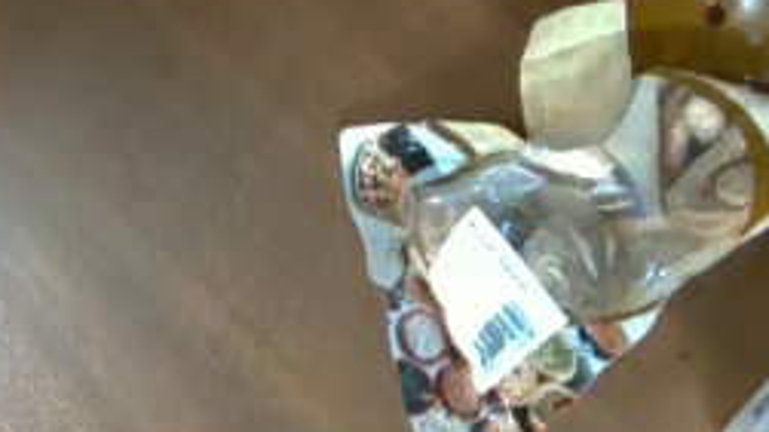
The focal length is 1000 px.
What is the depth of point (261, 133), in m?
0.420
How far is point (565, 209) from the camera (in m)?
0.343
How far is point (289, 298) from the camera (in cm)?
40.5
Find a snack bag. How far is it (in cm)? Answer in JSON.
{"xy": [715, 93], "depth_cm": 35.0}
